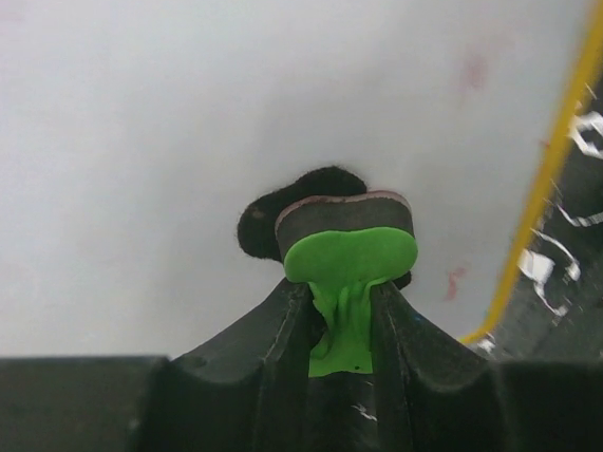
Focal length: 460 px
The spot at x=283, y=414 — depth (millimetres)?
~75 mm

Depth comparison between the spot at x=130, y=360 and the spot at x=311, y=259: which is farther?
the spot at x=311, y=259

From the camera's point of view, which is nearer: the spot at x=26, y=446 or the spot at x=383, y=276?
the spot at x=26, y=446

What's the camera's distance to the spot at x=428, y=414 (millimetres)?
~46 mm

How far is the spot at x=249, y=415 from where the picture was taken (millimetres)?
~51 mm

